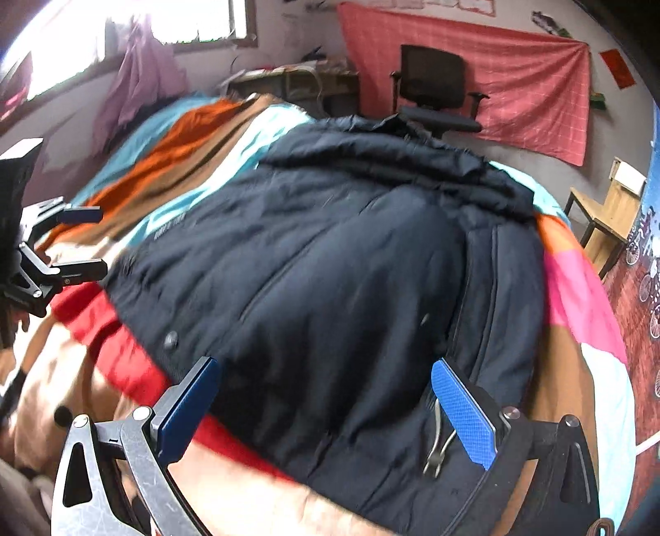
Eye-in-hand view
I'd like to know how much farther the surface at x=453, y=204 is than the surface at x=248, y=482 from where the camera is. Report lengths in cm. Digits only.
15.2
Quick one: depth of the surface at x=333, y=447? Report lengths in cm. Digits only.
13.8
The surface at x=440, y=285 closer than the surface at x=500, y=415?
No
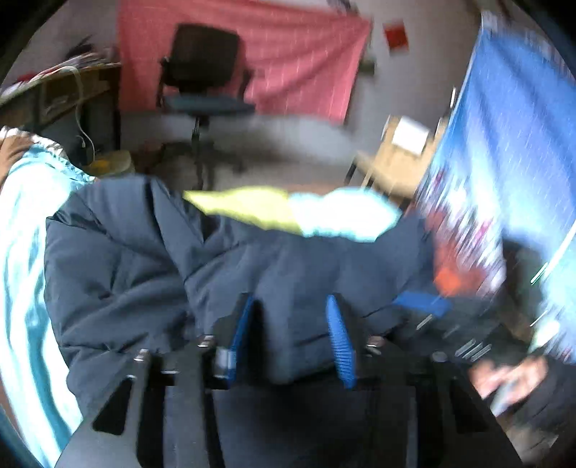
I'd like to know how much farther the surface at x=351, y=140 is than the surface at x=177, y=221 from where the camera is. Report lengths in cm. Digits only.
184.6
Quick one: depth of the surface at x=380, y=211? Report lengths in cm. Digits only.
48.2
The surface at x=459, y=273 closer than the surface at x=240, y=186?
Yes
